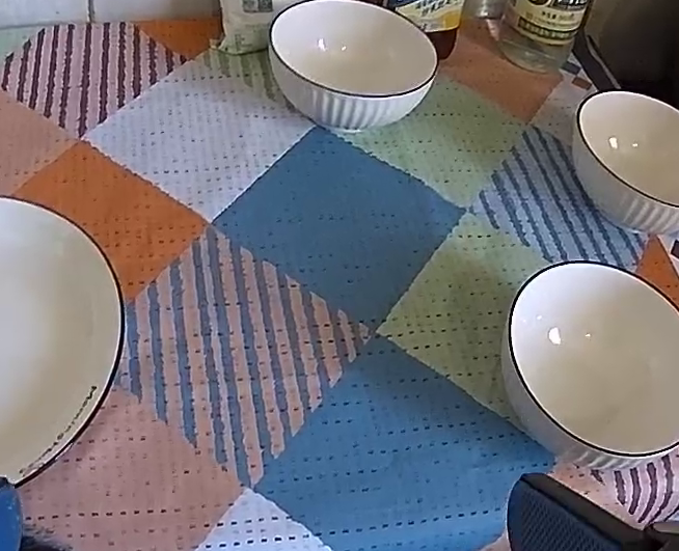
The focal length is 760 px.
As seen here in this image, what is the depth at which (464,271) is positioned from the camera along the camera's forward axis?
489 mm

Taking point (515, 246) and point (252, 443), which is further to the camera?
point (515, 246)

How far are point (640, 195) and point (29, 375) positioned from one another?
387 millimetres

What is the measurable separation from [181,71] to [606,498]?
0.434 meters

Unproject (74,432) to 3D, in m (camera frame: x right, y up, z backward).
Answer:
(-0.130, -0.077, -0.357)

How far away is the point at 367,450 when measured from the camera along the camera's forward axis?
401mm

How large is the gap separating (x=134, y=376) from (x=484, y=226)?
25.2 cm

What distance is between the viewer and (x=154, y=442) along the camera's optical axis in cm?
38.7

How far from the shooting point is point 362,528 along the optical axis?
37.4cm

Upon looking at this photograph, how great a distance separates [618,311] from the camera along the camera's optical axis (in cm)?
42.5

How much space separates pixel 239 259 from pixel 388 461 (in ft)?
0.512

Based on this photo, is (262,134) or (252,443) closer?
(252,443)

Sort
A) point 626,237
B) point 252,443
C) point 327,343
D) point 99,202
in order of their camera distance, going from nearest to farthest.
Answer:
point 252,443 → point 327,343 → point 99,202 → point 626,237

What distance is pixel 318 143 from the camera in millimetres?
548

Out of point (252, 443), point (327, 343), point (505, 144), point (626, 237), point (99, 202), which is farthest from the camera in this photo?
point (505, 144)

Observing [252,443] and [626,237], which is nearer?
[252,443]

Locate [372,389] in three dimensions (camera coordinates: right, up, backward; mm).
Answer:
(19, -63, -426)

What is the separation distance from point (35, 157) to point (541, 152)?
37.4 cm

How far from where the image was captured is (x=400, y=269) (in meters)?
0.484

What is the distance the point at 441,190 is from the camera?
53.3cm

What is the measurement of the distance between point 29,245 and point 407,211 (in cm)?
24.5

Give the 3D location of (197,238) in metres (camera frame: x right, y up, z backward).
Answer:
(-0.088, 0.024, -0.477)

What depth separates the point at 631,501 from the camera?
411 millimetres
